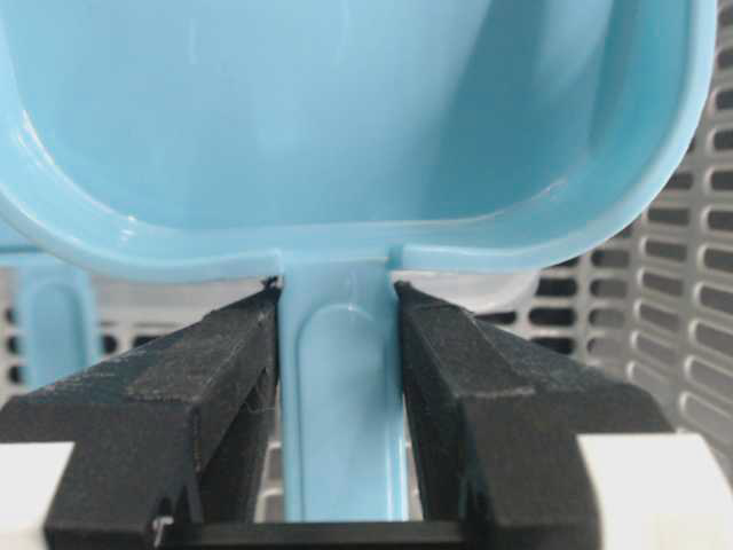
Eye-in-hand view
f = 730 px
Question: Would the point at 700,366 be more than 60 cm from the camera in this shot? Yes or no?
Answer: No.

